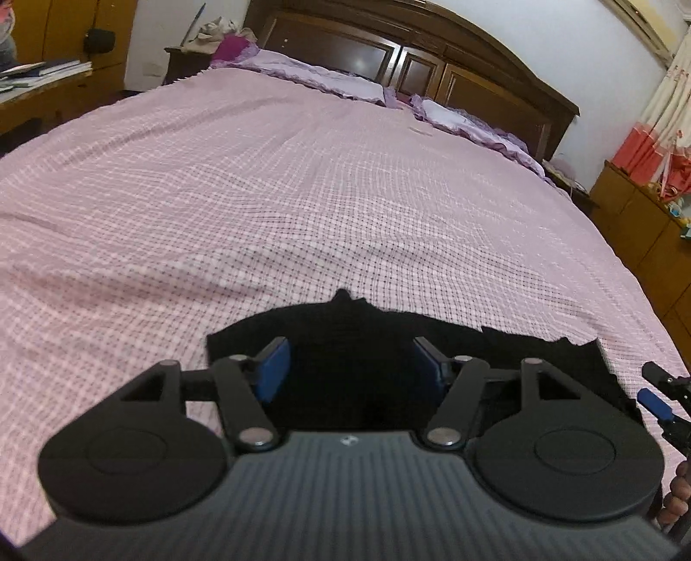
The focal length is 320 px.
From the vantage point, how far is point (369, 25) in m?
1.40

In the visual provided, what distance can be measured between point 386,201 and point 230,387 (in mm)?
409

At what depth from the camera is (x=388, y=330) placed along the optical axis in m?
0.26

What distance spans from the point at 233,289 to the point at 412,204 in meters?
0.34

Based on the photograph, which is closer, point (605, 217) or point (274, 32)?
point (274, 32)

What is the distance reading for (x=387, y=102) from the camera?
120.6 centimetres

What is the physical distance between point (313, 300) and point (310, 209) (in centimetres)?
14.9

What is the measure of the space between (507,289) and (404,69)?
1.59 meters

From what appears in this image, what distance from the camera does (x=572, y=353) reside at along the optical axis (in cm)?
30.8

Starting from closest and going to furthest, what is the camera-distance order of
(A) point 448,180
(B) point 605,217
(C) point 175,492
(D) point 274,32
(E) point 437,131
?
(C) point 175,492 < (A) point 448,180 < (E) point 437,131 < (D) point 274,32 < (B) point 605,217

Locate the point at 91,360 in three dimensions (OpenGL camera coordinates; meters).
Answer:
(-0.177, -0.062, -0.163)

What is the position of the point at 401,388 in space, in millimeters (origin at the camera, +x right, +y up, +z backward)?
(38, -87, -223)

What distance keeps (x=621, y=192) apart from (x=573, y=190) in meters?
0.56

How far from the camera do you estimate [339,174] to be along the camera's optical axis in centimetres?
51.5

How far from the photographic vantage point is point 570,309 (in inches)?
15.25

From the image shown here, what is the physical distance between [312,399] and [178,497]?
0.16 meters

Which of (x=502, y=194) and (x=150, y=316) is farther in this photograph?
(x=502, y=194)

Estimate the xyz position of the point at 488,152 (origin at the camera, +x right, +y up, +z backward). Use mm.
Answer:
(548, 465, -1139)

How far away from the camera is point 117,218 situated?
0.27 metres

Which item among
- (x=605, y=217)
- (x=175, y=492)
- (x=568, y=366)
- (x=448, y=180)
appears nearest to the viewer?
(x=175, y=492)

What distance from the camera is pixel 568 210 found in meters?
1.01

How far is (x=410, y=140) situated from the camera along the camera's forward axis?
0.85 metres

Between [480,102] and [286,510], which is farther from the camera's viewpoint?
[480,102]
